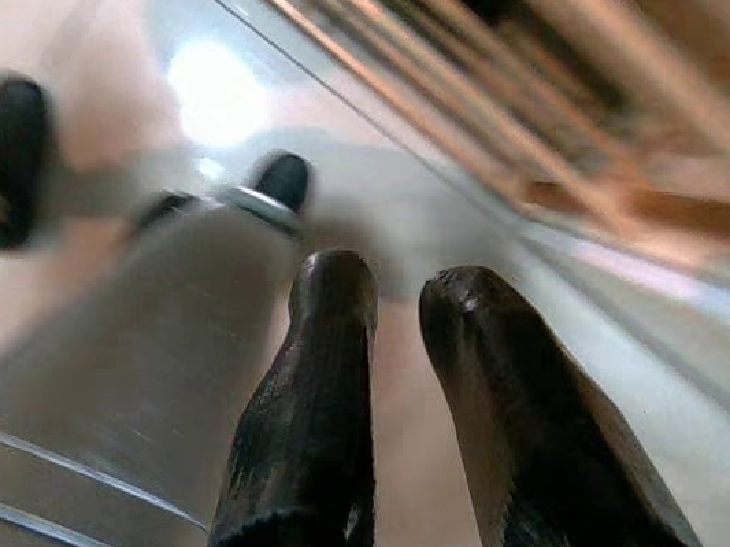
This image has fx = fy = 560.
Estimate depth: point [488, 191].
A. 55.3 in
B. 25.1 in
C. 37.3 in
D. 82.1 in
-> B.
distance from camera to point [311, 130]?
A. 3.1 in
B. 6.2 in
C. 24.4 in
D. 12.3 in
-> C.
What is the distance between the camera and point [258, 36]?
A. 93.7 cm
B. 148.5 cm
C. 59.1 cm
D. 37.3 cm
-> C.
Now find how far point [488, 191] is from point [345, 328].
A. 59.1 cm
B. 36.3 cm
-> A.
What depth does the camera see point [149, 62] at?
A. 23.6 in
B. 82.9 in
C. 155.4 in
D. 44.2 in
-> A.
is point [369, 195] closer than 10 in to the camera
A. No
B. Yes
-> A.
